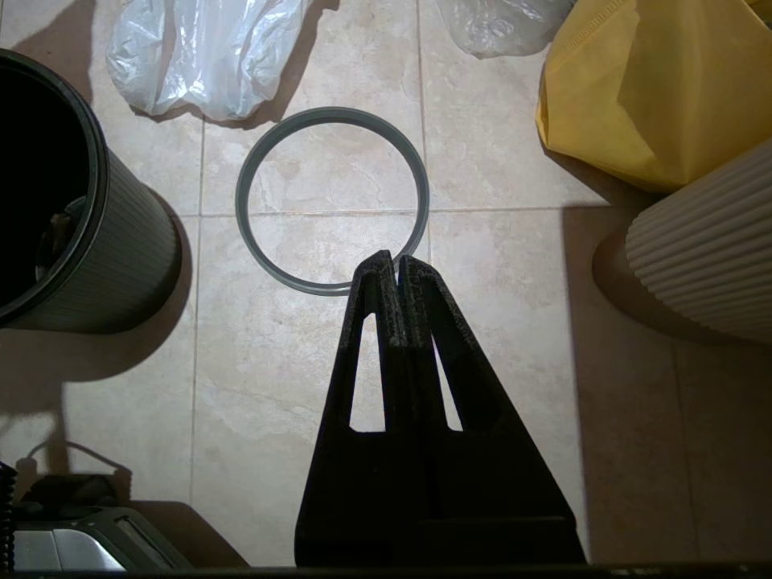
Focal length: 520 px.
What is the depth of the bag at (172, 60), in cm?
65.2
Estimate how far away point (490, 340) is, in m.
0.659
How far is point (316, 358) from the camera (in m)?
0.663
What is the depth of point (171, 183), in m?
0.705
